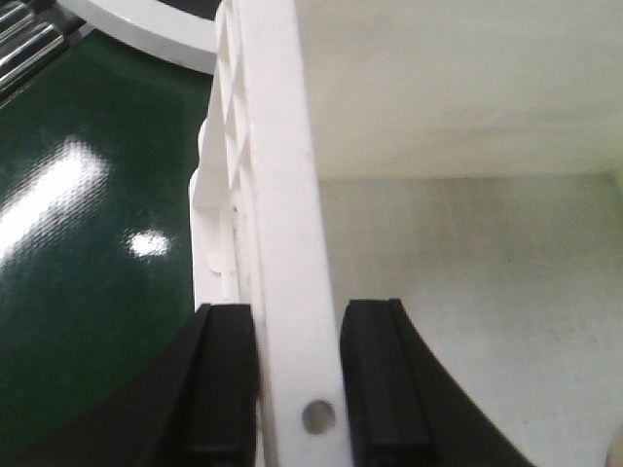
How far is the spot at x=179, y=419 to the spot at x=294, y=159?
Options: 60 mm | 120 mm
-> 60 mm
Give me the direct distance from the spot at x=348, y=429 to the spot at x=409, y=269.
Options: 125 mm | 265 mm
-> 265 mm
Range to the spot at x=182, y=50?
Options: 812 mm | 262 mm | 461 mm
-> 461 mm
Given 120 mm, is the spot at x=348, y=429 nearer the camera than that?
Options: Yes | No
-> Yes
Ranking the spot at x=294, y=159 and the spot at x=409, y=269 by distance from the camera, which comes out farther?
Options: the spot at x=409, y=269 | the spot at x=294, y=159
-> the spot at x=409, y=269
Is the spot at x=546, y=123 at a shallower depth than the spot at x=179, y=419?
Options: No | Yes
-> No
